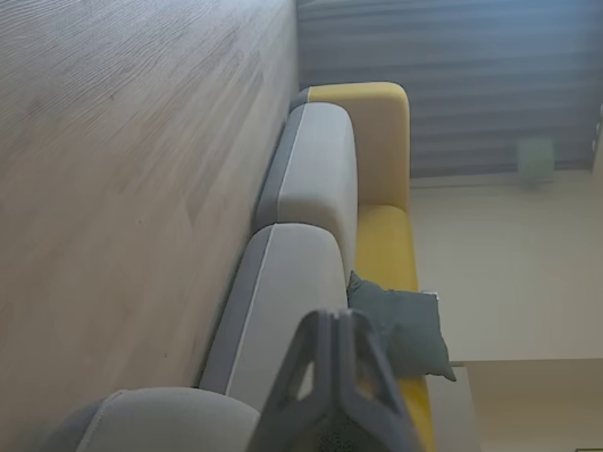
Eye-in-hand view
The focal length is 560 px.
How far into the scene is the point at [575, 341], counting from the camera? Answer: It's about 2372 millimetres away.
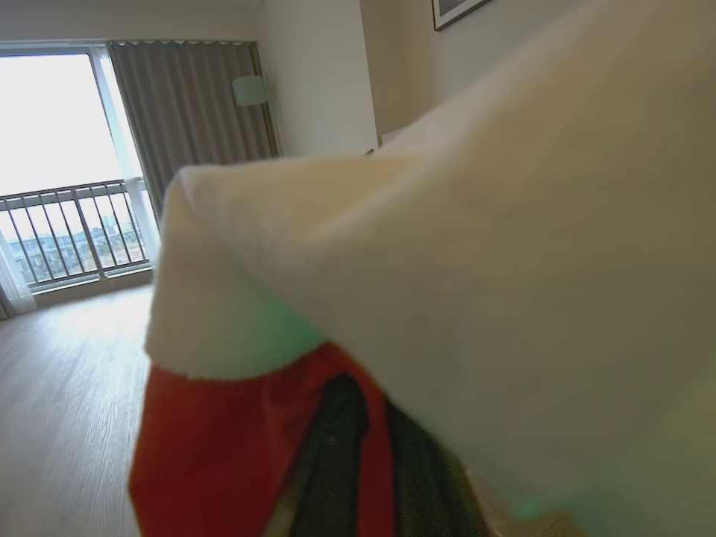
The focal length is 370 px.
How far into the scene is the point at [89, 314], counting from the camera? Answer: It's about 2510 millimetres away.
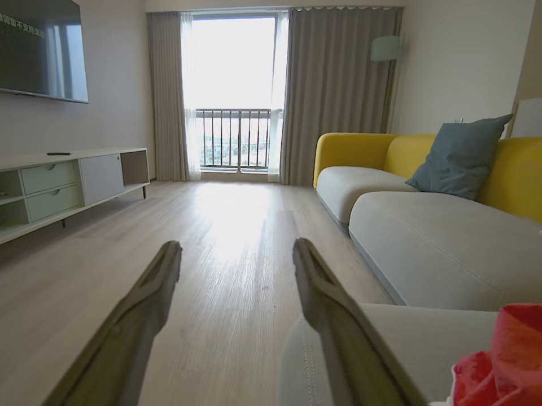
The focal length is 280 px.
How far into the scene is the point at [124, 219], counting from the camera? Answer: It's about 1939 millimetres away.
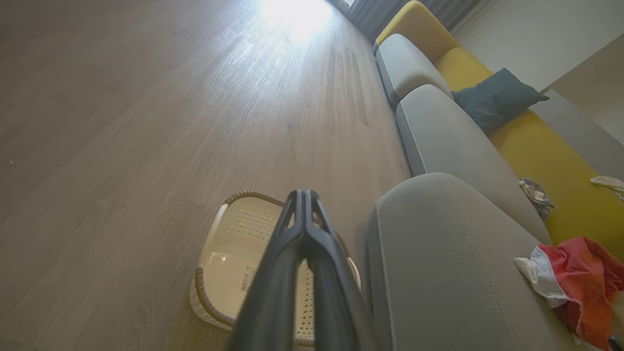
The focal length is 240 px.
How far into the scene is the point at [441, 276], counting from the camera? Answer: It's about 485 millimetres away.
